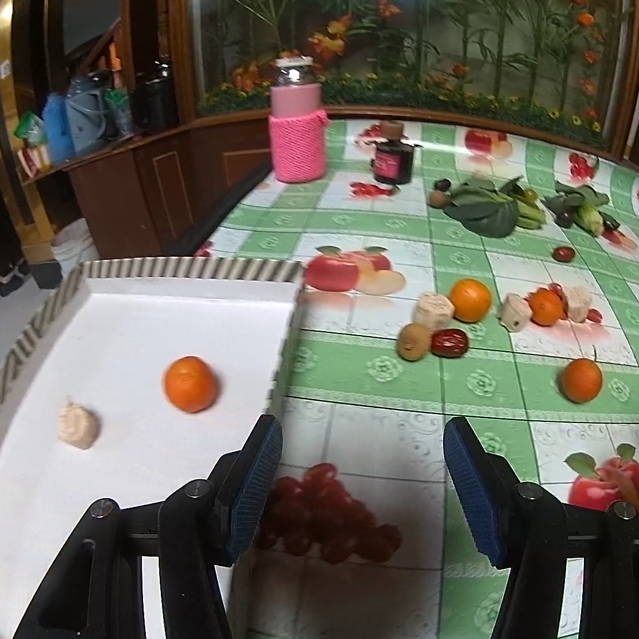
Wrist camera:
Q1. Which of the small round brown fruit at pixel (413,341) or the orange at pixel (191,383) would a right-to-left scan of the image pass over second?
A1. the orange

Q2. If the small round brown fruit at pixel (413,341) is dragged toward the orange at pixel (191,383), which side of the small round brown fruit at pixel (413,341) trails, left or right?
A2. right

Q3. To keep a napkin apart from the white tray at pixel (101,343), which side of the photo, right or left, should it be placed on?
A3. right

